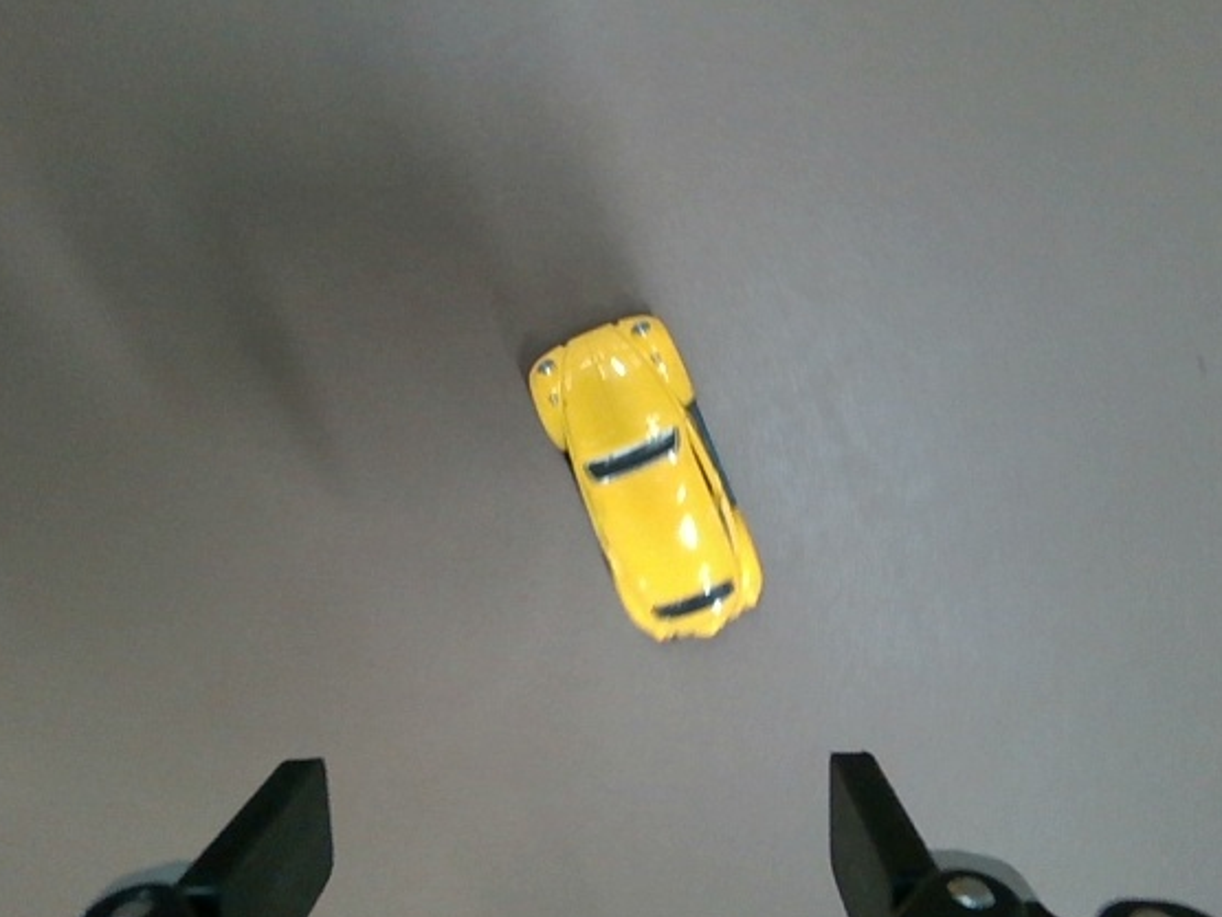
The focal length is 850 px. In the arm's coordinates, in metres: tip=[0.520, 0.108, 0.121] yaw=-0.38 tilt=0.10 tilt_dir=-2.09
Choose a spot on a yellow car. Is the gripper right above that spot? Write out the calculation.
Yellow car: pixel (616, 396)
Going straight down, the gripper lands at: (607, 556)
Error right in the picture ≈ 0.006 m
Error up in the picture ≈ 0.058 m
Picture right, in the arm's axes = (cos(yaw), sin(yaw)) = (cos(-0.38), sin(-0.38)) = (0.929, -0.371)
Picture up, in the arm's axes = (-sin(yaw), cos(yaw)) = (0.371, 0.929)
Move = error right × picture right + error up × picture up = 0.006 × (0.929, -0.371) + 0.058 × (0.371, 0.929) = (0.027, 0.052) m
Goal = tip + move = (0.520, 0.108) + (0.027, 0.052) = (0.547, 0.160) m
Distance to move = √(0.027² + 0.052²) = 0.059 m
Lined up (within 0.02 m)? 0.059 ≥ 0.02, so no
